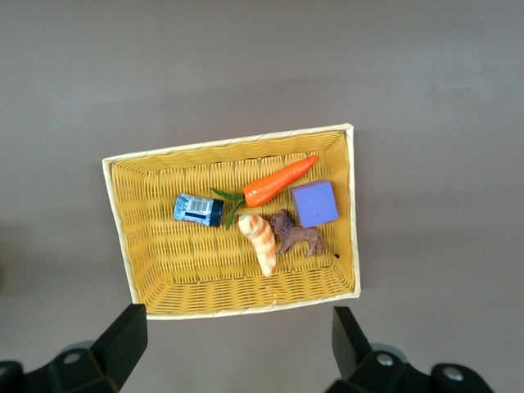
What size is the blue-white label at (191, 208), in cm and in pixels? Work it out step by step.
True size ≈ 6.0 cm
Opposite edges: (174, 205), (210, 212)
Size in pixels = √((210 − 174)² + (212 − 205)²) = 37 px
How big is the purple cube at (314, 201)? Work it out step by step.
True size ≈ 6.8 cm
Opposite edges: (309, 182), (320, 223)
Size in pixels = √((320 − 309)² + (223 − 182)²) = 42 px
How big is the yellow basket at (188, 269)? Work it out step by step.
True size ≈ 38.0 cm
Opposite edges: (120, 243), (354, 210)
Size in pixels = √((354 − 120)² + (243 − 210)²) = 236 px
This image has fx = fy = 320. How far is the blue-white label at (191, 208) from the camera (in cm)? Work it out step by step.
Distance = focal length × true size ÷ size in pixels = 320 × 6.0 ÷ 37 = 51.9 cm
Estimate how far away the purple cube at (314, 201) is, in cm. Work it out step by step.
Distance = focal length × true size ÷ size in pixels = 320 × 6.8 ÷ 42 = 51.8 cm
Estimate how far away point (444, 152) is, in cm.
55.7
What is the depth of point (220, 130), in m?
0.54
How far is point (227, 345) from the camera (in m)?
0.61
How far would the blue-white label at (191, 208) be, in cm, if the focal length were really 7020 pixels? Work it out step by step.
Distance = focal length × true size ÷ size in pixels = 7020 × 6.0 ÷ 37 = 1138.4 cm
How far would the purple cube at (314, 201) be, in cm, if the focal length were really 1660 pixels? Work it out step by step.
Distance = focal length × true size ÷ size in pixels = 1660 × 6.8 ÷ 42 = 268.8 cm
